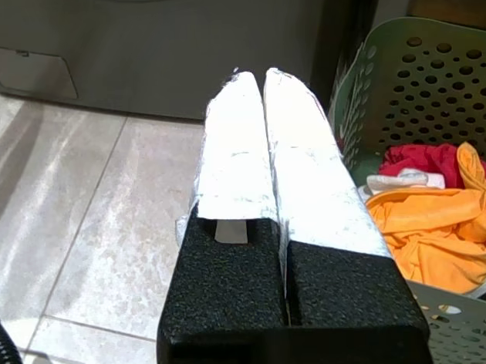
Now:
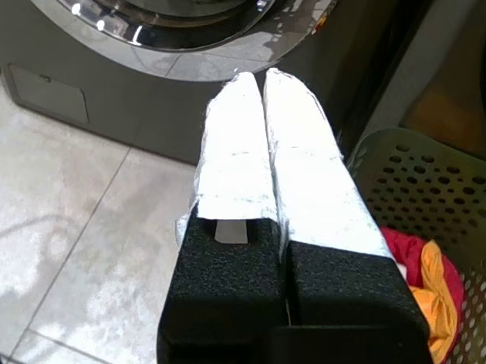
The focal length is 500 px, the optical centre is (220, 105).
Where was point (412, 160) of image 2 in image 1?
[427, 54]
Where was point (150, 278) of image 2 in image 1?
[168, 242]
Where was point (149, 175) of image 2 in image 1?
[150, 140]
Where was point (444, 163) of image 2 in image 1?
[463, 49]
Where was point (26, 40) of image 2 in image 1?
out of view
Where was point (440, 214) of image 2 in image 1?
[468, 112]
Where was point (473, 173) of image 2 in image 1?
out of view
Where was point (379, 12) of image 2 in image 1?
out of view
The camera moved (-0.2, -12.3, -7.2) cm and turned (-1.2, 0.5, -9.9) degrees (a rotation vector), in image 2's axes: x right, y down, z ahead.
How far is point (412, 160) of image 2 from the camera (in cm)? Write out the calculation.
Match in image 1: (427, 54)
Lens distortion: small
With the camera's turn undone = (427, 54) rotated by (1.2, -0.5, 9.9) degrees = (429, 80)
Parallax in y = 80 - 160 = -80 px
Pixels from centre = 80 - 105 = -25 px
Depth = (focal length * move down - pixels from centre * move ahead) / parallax = (500 * (-12.3) - (-25) * (-7.2)) / (-80) = (-6150 - 180) / (-80) = -6330 / (-80) = 79.1 cm
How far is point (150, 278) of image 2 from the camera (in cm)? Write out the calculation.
Match in image 1: (168, 242)
Lens distortion: small
With the camera's turn undone = (168, 242) rotated by (1.2, -0.5, 9.9) degrees = (142, 220)
Parallax in y = 220 - 278 = -58 px
Pixels from centre = 220 - 105 = 115 px
Depth = (focal length * move down - pixels from centre * move ahead) / parallax = (500 * (-12.3) - 115 * (-7.2)) / (-58) = (-6150 - (-828)) / (-58) = -5322 / (-58) = 91.8 cm
